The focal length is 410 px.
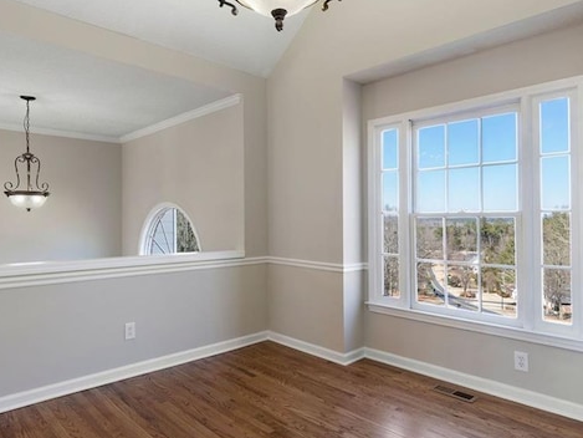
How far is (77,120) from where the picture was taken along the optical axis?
16.9ft

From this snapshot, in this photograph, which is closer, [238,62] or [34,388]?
[34,388]

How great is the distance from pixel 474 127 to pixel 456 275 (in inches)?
44.3

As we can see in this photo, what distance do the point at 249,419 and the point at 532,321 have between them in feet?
6.57

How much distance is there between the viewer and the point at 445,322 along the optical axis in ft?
10.7

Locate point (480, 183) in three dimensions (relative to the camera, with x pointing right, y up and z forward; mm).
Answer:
(1382, 256, 3154)

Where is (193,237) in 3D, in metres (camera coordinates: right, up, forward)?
(-1.35, -0.25, 5.45)

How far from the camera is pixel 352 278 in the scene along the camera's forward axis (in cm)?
367

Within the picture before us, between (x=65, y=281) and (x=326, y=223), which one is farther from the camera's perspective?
(x=326, y=223)

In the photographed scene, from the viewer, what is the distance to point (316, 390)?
9.91ft

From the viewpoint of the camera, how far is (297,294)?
13.1 ft

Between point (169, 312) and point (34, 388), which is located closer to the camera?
point (34, 388)

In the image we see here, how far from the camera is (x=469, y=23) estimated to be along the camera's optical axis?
289 cm

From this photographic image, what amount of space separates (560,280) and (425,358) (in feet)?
3.76

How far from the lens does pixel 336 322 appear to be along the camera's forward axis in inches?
143

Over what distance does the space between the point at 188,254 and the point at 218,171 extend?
1448 mm

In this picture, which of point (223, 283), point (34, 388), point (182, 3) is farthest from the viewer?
point (223, 283)

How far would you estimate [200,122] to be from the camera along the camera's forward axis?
5.04 metres

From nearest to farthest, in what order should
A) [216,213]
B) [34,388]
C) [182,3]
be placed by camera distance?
[34,388]
[182,3]
[216,213]

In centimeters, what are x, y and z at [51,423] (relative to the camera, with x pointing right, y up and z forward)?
(-152, -130, 240)

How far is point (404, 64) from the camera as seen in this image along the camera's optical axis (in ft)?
10.9

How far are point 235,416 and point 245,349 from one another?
1365 mm

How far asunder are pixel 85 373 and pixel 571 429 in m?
3.27
